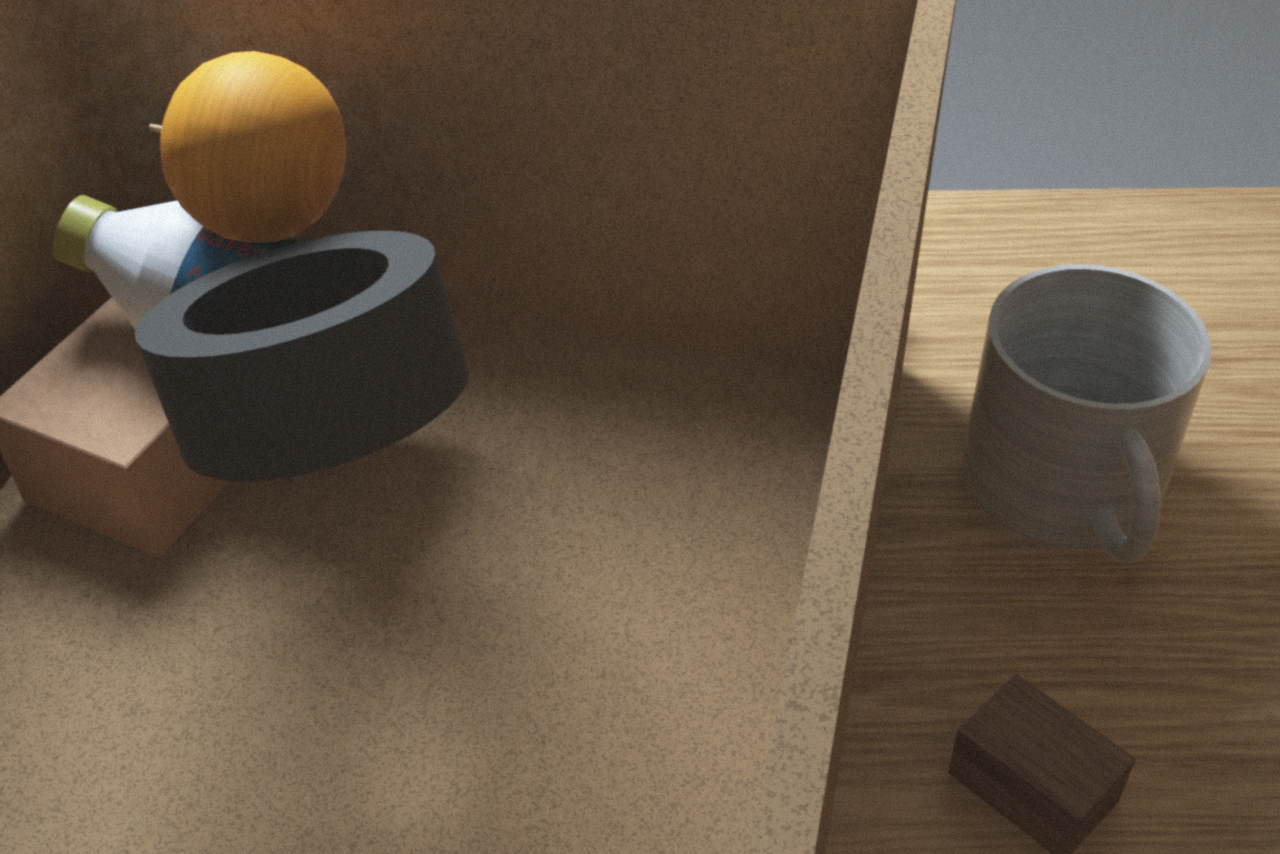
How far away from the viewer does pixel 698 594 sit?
2.065 ft

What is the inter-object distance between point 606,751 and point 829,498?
0.24m

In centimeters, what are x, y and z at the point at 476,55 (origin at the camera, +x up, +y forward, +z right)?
(15.8, 64.2, -7.0)

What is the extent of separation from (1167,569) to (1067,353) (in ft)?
0.35

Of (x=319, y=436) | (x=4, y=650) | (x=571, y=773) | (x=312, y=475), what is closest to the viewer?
(x=319, y=436)

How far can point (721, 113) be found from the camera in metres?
0.64

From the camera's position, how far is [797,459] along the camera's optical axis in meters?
0.68

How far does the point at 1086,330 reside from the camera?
26.43 inches

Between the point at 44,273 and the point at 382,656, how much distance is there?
9.66 inches

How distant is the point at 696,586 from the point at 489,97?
230 mm

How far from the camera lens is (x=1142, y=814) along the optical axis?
557 millimetres

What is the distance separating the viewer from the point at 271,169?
575 millimetres

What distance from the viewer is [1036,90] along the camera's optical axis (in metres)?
2.39

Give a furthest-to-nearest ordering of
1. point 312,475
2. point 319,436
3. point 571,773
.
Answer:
point 312,475 → point 571,773 → point 319,436

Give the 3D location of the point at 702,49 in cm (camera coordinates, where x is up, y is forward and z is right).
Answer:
(15.4, 61.5, 2.6)

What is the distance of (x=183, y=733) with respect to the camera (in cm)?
58.6

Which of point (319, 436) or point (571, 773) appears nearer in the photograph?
point (319, 436)

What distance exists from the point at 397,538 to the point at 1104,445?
298mm

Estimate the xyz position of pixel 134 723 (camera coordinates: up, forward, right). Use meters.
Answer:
(-0.116, 0.589, -0.198)

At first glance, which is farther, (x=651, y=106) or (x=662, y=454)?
(x=662, y=454)

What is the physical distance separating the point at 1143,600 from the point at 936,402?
0.453ft

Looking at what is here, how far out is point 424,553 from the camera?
0.65 meters
